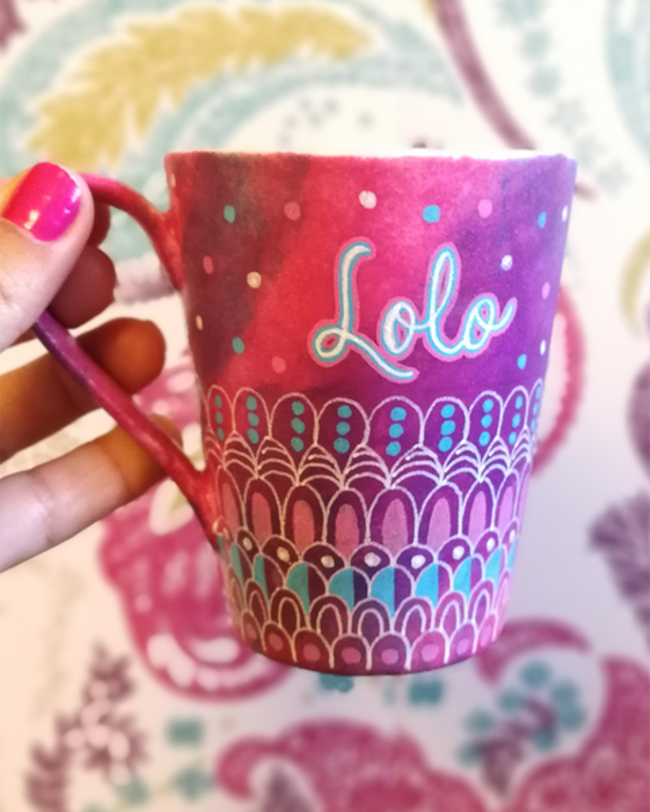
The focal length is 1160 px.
[request] Which one is less deep in the scene, the mug rim located at (x=389, y=156) or the mug handle located at (x=103, y=380)?
[reply] the mug rim
[request] Quick check: width of the mug located at (x=356, y=386) (centimetres)? Round it.
[reply] 9 cm
[request] What's the distance to the mug located at (x=356, y=386) from the camera position (centimetres)? Round it.
[reply] 23 cm
[request] Any idea how wide the mug handle located at (x=103, y=380) is (centimetres)? Round it.
[reply] 3 cm
[request] I'm curious how long the mug handle located at (x=103, y=380) is. (Unit: centimetres) Round it.
[reply] 9 cm
[request] How long is the mug rim located at (x=389, y=156) please (centimetres)? Round it.
[reply] 8 cm
